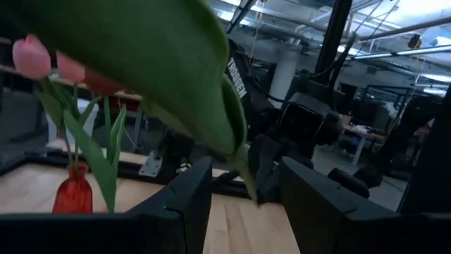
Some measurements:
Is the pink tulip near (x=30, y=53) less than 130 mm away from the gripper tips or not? No.
